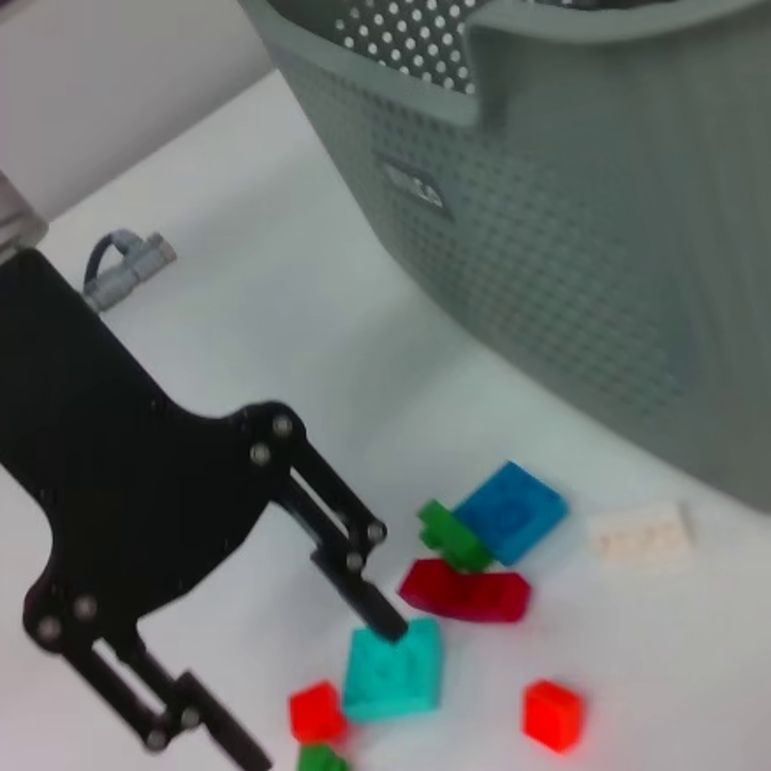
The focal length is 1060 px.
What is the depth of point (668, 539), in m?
0.356
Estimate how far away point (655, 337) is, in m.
0.310
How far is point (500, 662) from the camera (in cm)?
35.5
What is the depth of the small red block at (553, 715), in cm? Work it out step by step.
Real size ~ 1.8 cm
Opposite edges: (525, 702), (582, 730)
Size in pixels = sqrt((582 - 525)**2 + (730 - 702)**2) = 64 px
Depth = focal length * real size / size in pixels = 1060 * 1.8 / 64 = 29.8 cm
